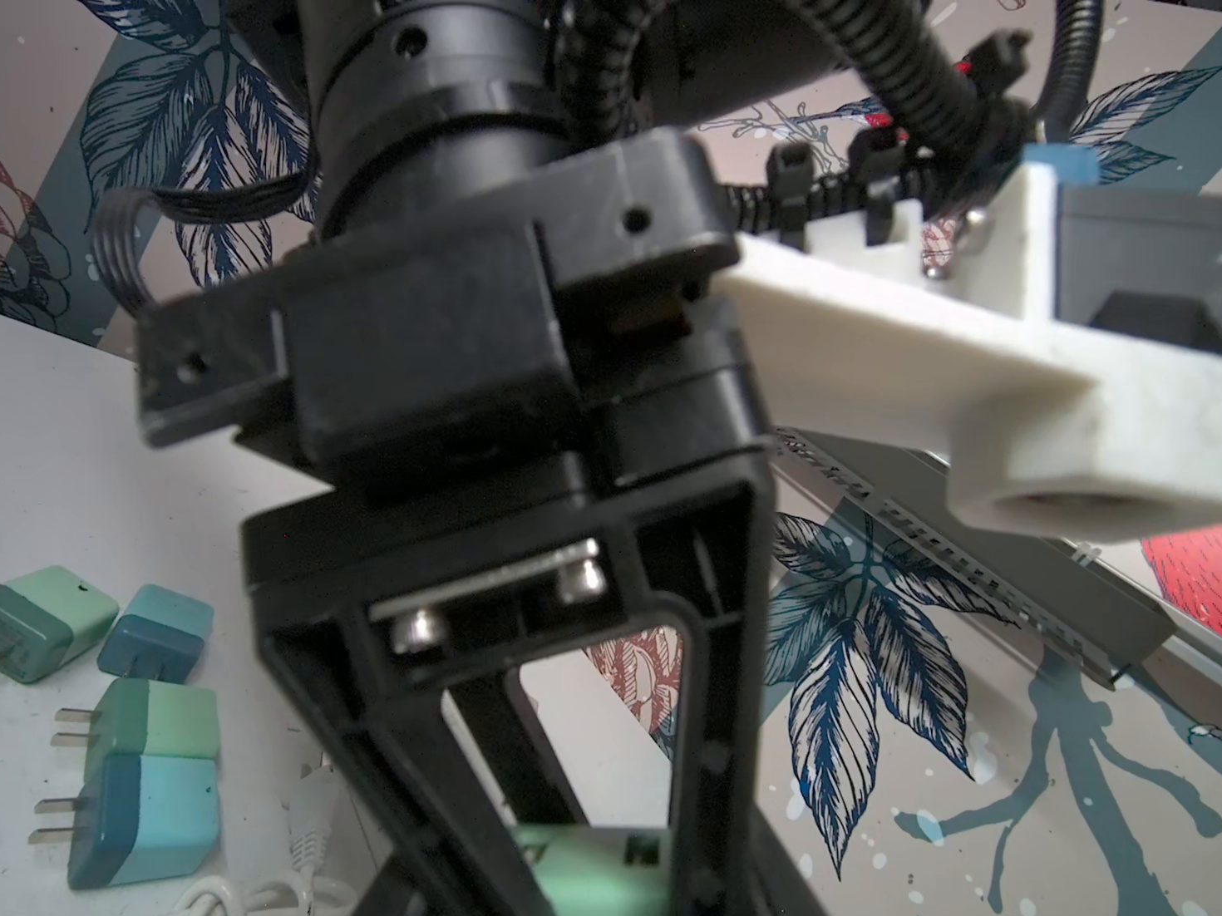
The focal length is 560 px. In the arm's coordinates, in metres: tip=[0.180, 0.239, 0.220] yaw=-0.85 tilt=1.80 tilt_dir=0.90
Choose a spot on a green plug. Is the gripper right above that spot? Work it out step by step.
Green plug: pixel (563, 894)
Spot straight below the gripper: (581, 809)
Offset right in the picture ≈ -0.002 m
Offset up in the picture ≈ -0.018 m
Picture right, in the arm's axes = (cos(yaw), sin(yaw)) = (cos(-0.85), sin(-0.85)) = (0.660, -0.751)
Picture up, in the arm's axes = (-sin(yaw), cos(yaw)) = (0.751, 0.660)
Move = offset right × picture right + offset up × picture up = -0.002 × (0.660, -0.751) + (-0.018) × (0.751, 0.660) = (-0.015, -0.010) m
Goal = tip + move = (0.180, 0.239) + (-0.015, -0.010) = (0.165, 0.229) m
Distance to move = √((-0.015)² + (-0.010)²) = 0.018 m
Lined up (within 0.02 m)? 0.018 < 0.02, so yes
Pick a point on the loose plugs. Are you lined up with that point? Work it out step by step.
Loose plugs: pixel (154, 734)
Spot straight below the gripper: (581, 809)
Offset right in the picture ≈ -0.105 m
Offset up in the picture ≈ 0.150 m
Picture right, in the arm's axes = (cos(yaw), sin(yaw)) = (cos(-0.85), sin(-0.85)) = (0.660, -0.751)
Picture up, in the arm's axes = (-sin(yaw), cos(yaw)) = (0.751, 0.660)
Move = offset right × picture right + offset up × picture up = -0.105 × (0.660, -0.751) + 0.150 × (0.751, 0.660) = (0.043, 0.178) m
Goal = tip + move = (0.180, 0.239) + (0.043, 0.178) = (0.223, 0.417) m
Distance to move = √(0.043² + 0.178²) = 0.183 m
Lined up (within 0.02 m)? 0.183 ≥ 0.02, so no
